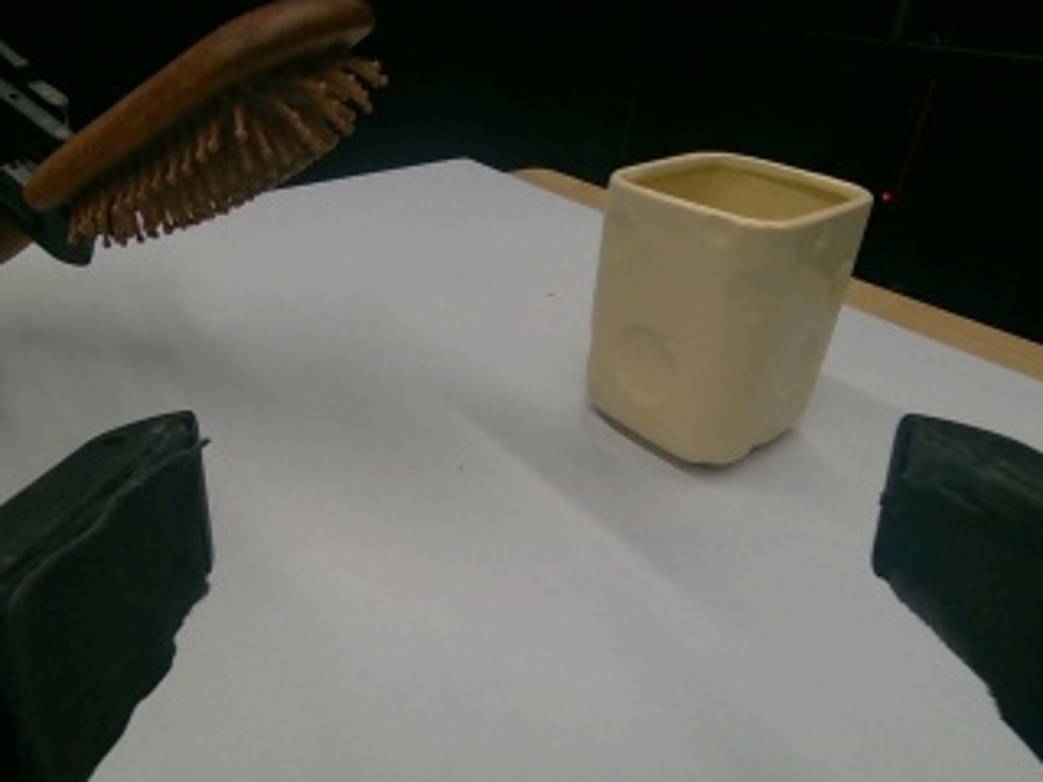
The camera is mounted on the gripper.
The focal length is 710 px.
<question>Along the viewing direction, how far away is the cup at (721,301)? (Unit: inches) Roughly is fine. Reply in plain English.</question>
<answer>Looking through the camera, the cup at (721,301) is about 10 inches away.</answer>
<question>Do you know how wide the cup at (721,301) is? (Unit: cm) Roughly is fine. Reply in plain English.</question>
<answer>To grasp the cup at (721,301), the gripper must open about 10 centimeters.</answer>
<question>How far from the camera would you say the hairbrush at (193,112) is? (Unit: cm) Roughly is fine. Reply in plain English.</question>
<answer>The distance between the lens and the hairbrush at (193,112) is 22 centimeters.</answer>
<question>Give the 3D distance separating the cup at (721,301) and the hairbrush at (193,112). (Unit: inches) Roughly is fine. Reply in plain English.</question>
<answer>The cup at (721,301) and the hairbrush at (193,112) sit about 7 inches from each other.</answer>
